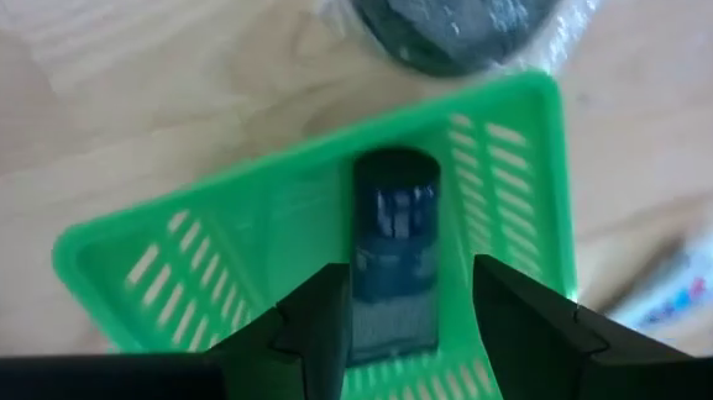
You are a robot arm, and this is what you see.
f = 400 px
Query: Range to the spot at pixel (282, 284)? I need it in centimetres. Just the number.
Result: 16.7
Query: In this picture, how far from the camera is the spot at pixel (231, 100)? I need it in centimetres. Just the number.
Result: 13.6
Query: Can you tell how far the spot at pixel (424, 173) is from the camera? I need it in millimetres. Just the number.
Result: 124
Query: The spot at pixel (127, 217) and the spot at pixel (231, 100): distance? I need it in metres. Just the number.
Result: 0.058
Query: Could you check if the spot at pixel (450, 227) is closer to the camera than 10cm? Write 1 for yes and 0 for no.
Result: 0
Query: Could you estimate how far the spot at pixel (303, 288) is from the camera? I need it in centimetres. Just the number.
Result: 8.4
